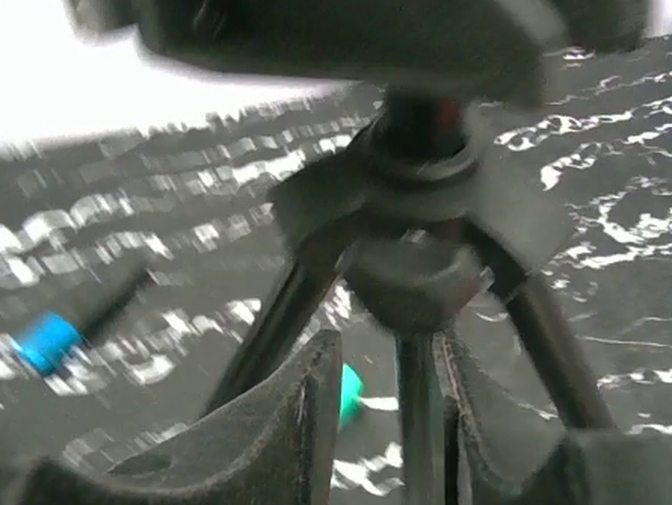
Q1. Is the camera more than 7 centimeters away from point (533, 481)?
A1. no

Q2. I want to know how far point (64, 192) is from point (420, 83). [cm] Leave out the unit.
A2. 53.8

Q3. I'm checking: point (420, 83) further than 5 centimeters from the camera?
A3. yes

